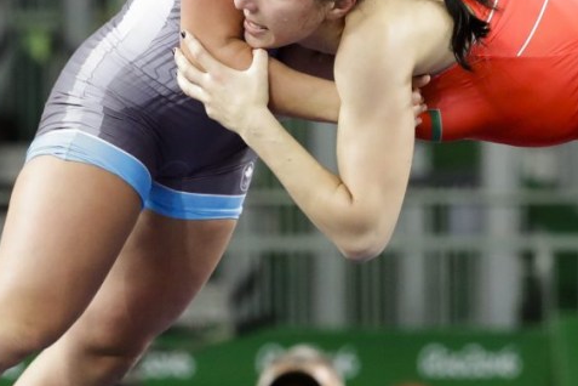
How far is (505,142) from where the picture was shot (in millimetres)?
7682

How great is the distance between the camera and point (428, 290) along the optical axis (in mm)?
14146

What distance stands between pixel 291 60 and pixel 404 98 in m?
0.56

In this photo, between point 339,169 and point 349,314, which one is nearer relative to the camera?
point 339,169

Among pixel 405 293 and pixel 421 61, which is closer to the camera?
pixel 421 61

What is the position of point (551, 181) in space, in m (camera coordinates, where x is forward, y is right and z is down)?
(16.37, 0.98, -0.04)

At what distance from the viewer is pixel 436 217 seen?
14.4 m

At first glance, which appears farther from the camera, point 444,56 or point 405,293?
point 405,293

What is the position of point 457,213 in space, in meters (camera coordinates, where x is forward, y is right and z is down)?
(14.31, 0.55, 0.06)

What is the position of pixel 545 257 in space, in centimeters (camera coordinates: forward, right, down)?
(1376, 80, 20)

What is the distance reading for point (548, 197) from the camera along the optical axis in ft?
44.3

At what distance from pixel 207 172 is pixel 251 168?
304 mm

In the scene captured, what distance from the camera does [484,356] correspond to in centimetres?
1303

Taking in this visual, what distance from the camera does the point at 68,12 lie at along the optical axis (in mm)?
15138

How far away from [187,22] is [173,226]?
0.52m

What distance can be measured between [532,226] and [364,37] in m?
7.94

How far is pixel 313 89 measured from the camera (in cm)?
741

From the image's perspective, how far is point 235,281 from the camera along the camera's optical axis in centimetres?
1374

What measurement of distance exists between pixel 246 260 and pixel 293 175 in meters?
6.50

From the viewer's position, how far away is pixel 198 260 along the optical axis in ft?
25.6

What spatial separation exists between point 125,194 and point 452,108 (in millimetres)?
569
